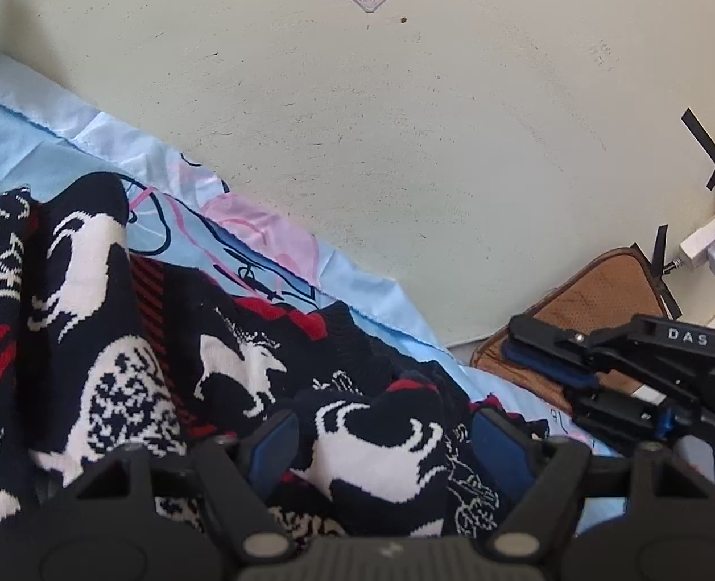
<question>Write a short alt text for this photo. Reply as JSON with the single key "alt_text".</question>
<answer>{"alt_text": "A dark knitted garment with white animal figures and red details lies on light blue fabric beside a pale wall, with a robot gripper in the foreground and another at the right."}</answer>
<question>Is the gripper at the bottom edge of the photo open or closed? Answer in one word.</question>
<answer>Open</answer>
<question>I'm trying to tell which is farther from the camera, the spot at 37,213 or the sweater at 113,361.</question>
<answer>the spot at 37,213</answer>
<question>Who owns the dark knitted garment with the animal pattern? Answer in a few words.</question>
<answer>Can't tell from the photo.</answer>
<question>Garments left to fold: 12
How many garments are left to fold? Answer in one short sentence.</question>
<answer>There are 12 garments left to fold.</answer>
